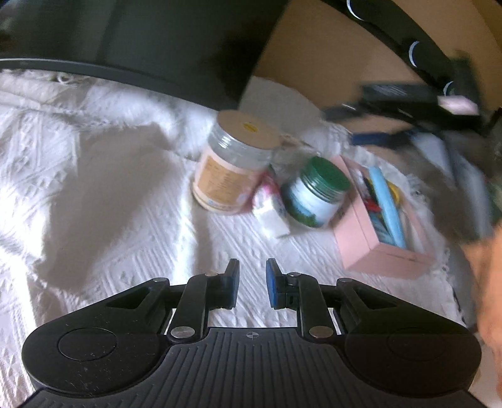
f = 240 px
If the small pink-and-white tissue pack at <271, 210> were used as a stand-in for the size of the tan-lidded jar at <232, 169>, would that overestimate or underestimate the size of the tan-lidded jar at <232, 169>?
Underestimate
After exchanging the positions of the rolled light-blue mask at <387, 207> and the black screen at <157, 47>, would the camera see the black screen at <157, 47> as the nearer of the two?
No
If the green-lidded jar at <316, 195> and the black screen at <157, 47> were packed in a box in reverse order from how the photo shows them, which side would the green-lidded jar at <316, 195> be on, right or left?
Left
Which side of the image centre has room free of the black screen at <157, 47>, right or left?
Right
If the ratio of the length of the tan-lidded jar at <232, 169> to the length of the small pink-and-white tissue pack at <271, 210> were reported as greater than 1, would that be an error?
No
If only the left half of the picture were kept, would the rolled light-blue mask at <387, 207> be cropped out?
Yes
